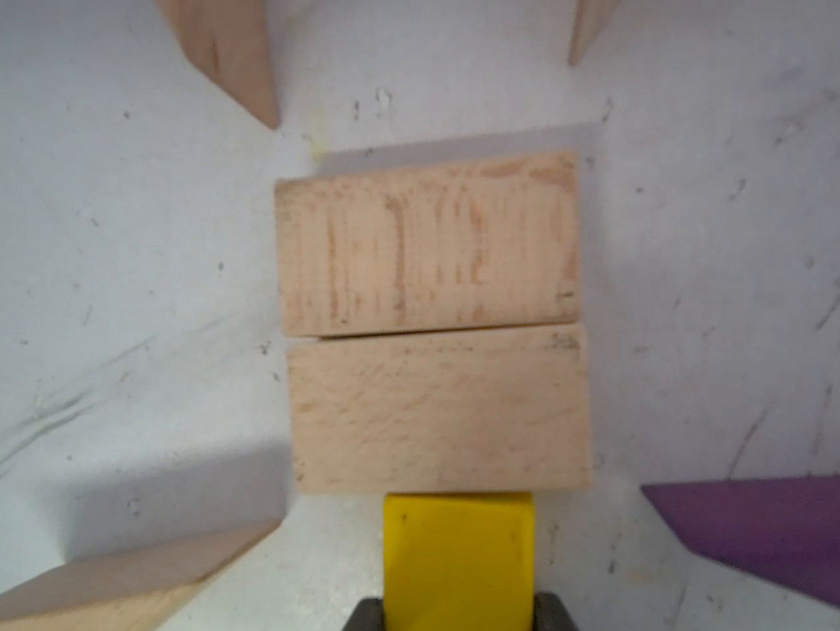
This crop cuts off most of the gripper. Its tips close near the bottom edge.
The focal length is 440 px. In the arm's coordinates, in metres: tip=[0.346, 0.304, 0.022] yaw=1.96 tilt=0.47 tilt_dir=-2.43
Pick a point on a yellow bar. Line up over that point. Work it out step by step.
Yellow bar: at (455, 540)
Spot straight below the gripper: (457, 623)
Gap right in the picture ≈ 0.001 m
Gap up in the picture ≈ 0.020 m
Picture right, in the arm's axes = (cos(yaw), sin(yaw)) = (cos(1.96), sin(1.96)) = (-0.379, 0.925)
Picture up, in the arm's axes = (-sin(yaw), cos(yaw)) = (-0.925, -0.379)
Move = gap right × picture right + gap up × picture up = 0.001 × (-0.379, 0.925) + 0.020 × (-0.925, -0.379) = (-0.019, -0.007) m
Goal = tip + move = (0.346, 0.304) + (-0.019, -0.007) = (0.327, 0.297) m
Distance to move = √((-0.019)² + (-0.007)²) = 0.02025 m
Lined up to begin with (within 0.02 m)? 0.02025 ≥ 0.02, so no
